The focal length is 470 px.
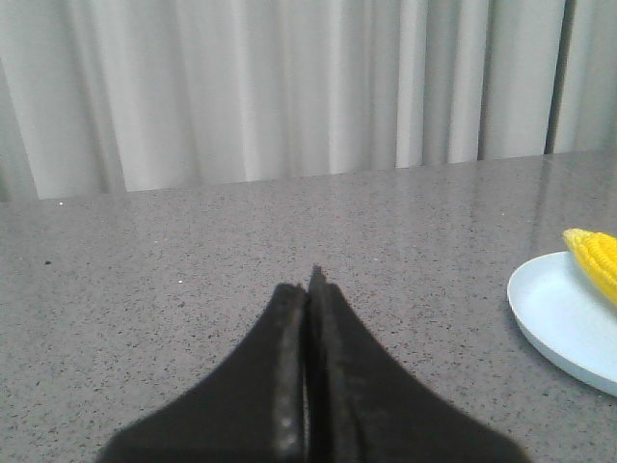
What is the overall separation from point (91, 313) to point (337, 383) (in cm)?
41.1

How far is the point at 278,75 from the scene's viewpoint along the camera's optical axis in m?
0.693

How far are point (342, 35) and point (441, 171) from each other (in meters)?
0.251

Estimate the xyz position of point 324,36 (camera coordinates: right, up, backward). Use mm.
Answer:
(21, 245, -670)

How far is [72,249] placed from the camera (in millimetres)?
549

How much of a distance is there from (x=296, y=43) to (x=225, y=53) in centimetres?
10.3

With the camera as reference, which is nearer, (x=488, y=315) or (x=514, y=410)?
(x=514, y=410)

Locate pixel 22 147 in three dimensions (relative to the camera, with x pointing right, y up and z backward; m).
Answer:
(-0.406, 0.089, -0.675)

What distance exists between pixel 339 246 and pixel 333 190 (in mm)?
172

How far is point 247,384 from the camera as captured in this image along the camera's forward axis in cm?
7.3

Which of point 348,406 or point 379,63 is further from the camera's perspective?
point 379,63

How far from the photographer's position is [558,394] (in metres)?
0.316

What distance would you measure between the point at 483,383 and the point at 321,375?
28.1 cm

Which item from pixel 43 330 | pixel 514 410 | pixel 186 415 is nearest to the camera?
pixel 186 415

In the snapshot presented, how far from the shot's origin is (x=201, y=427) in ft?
0.199

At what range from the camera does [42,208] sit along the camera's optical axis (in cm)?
67.1

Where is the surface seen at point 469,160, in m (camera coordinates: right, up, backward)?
(0.261, 0.080, -0.771)

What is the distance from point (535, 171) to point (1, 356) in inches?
27.20

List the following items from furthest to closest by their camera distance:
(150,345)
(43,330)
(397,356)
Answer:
(43,330) > (150,345) > (397,356)

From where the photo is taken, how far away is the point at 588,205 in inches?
23.02

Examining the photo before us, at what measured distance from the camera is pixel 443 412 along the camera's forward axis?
0.220 ft

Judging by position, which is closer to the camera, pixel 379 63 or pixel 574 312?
pixel 574 312

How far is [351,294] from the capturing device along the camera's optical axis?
0.432m
